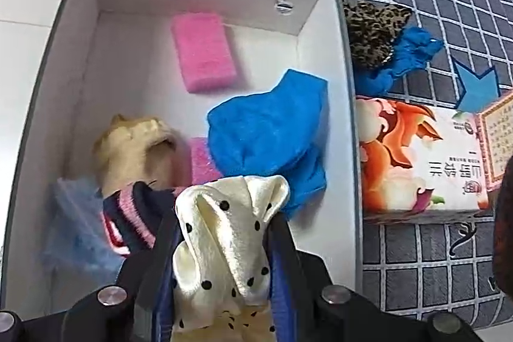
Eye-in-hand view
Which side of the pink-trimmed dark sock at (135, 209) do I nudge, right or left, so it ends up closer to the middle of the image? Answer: Left
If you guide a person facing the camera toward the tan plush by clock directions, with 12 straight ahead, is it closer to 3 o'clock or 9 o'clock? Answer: 3 o'clock
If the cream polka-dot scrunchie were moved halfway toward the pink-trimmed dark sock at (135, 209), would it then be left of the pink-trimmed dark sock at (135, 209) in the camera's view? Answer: No
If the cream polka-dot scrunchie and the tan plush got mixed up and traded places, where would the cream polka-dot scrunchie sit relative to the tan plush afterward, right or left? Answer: Left
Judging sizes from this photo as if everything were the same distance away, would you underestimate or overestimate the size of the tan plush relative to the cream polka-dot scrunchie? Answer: Underestimate
